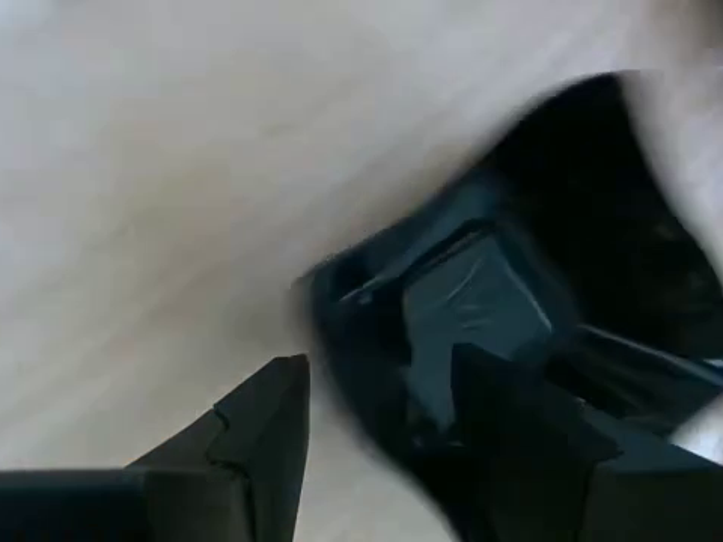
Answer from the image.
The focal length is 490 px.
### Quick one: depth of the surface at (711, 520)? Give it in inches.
1.7 inches.

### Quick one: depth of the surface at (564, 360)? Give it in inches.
5.5 inches.

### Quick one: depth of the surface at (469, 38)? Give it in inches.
4.9 inches.

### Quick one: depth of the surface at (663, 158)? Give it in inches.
6.0 inches.

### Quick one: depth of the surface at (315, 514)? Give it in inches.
5.0 inches.

